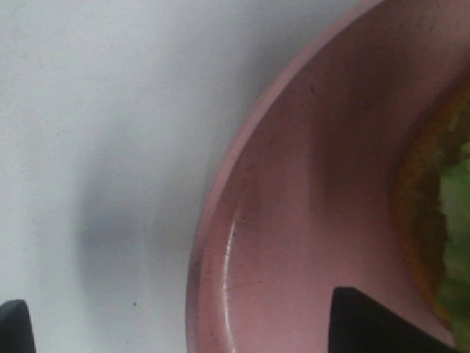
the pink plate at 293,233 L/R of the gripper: right
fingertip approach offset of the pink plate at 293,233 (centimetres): 4
